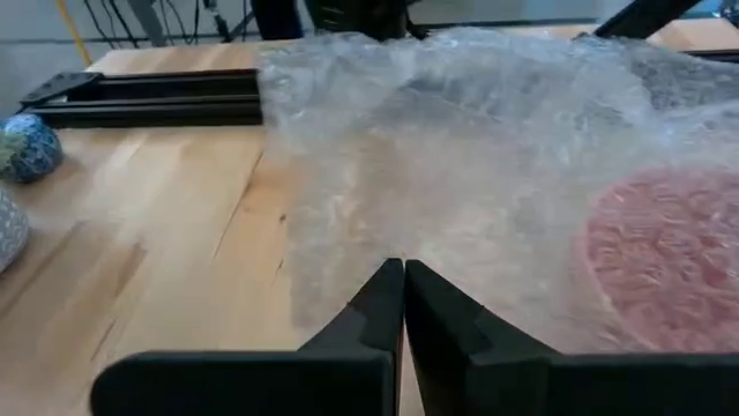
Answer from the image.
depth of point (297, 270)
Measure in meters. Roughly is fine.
0.24

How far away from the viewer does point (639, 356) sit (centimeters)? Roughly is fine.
4

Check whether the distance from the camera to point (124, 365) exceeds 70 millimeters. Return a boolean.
False

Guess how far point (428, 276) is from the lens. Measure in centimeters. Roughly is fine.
9

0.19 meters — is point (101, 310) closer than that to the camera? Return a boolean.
False

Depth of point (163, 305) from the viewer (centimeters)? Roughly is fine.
23

